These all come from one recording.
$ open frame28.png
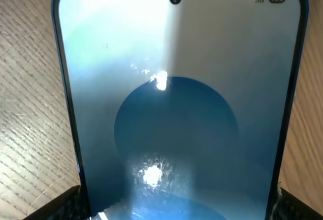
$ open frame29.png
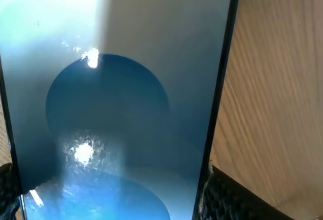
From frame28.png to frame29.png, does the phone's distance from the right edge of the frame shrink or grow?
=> Grow
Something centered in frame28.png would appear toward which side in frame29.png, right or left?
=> Left
